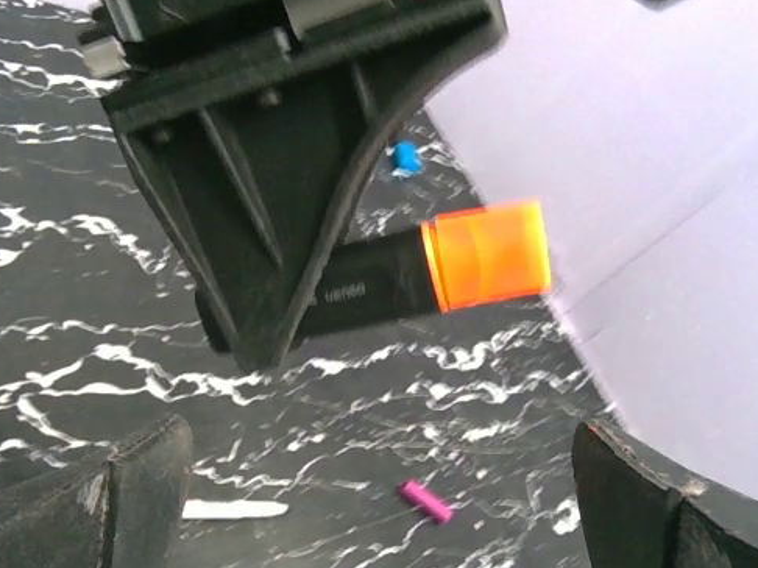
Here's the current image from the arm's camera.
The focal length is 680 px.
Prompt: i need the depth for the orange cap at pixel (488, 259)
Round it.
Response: Around 8 in

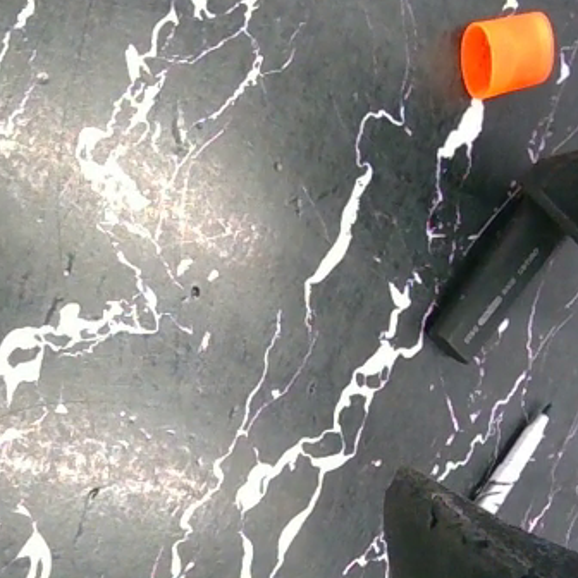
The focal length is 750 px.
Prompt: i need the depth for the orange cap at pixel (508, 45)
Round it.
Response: Around 11 in

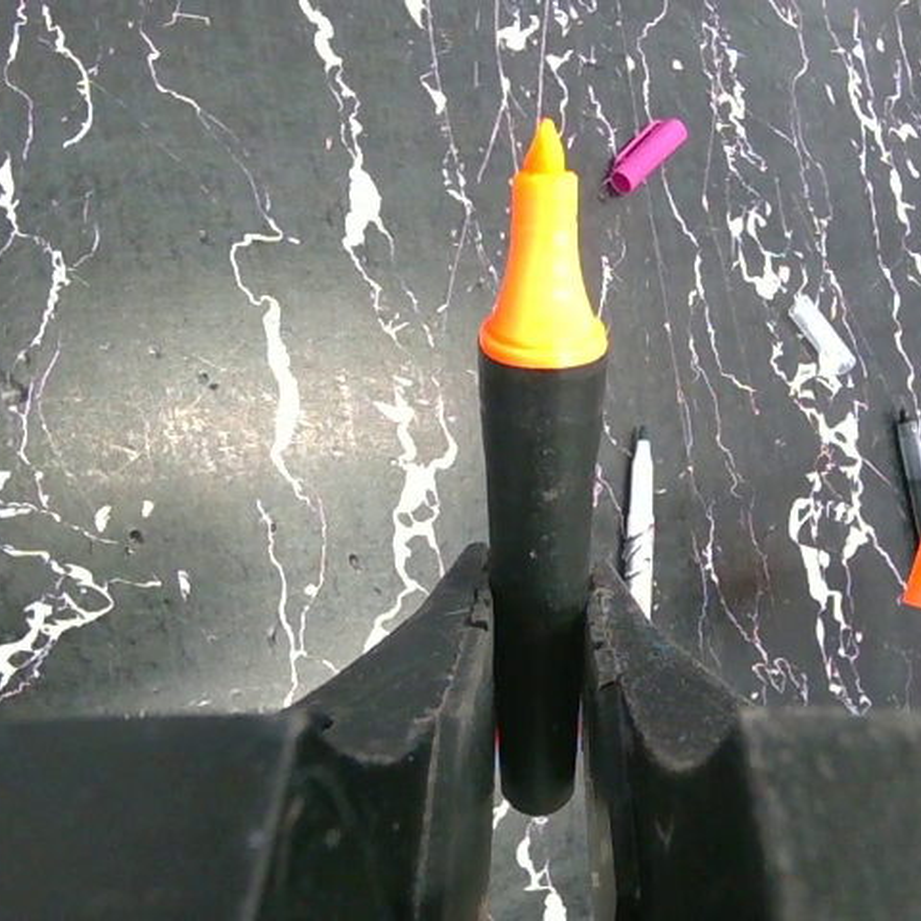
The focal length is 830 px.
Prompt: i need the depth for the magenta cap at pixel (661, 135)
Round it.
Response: Around 13 in

